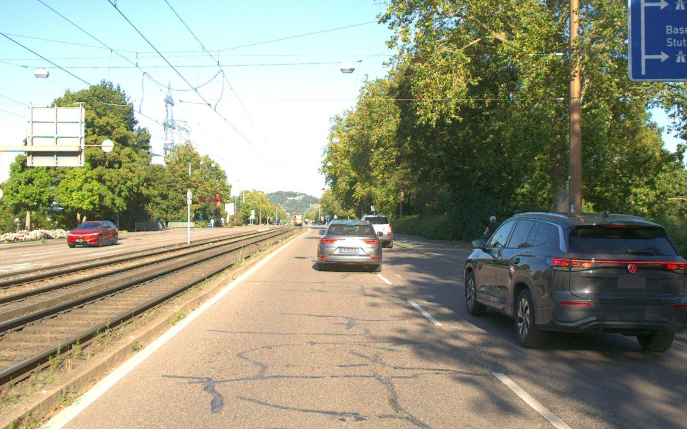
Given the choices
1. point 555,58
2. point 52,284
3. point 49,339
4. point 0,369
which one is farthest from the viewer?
point 555,58

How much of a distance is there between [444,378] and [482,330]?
3.22 m

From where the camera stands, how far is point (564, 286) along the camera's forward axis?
7347mm

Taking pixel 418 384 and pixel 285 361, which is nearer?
pixel 418 384

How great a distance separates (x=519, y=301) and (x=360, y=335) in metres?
2.11

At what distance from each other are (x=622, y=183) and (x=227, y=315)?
2654cm

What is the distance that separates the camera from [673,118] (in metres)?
28.8

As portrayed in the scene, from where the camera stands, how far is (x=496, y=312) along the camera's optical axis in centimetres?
1033

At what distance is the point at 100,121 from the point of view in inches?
2826

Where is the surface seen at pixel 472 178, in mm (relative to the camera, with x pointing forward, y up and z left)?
(36177, 1825, -6809)

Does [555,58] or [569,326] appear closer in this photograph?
[569,326]

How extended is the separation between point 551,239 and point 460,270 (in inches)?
536

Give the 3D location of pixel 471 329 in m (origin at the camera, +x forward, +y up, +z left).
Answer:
(9.91, -1.58, -1.84)

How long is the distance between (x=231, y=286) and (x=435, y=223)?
36926 millimetres

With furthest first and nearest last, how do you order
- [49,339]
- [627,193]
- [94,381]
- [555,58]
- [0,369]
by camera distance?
[627,193] > [555,58] > [49,339] > [0,369] > [94,381]

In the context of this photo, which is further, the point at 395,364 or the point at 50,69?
the point at 50,69

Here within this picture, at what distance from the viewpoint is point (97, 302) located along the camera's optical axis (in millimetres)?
13871

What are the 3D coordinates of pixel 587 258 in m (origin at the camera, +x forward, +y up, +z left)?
(7.16, -0.44, -2.54)

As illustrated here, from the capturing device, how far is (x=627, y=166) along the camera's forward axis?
32504mm

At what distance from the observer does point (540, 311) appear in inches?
309

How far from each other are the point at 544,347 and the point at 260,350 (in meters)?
3.28

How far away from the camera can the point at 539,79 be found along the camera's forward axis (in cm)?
2612

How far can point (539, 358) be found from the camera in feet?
25.7
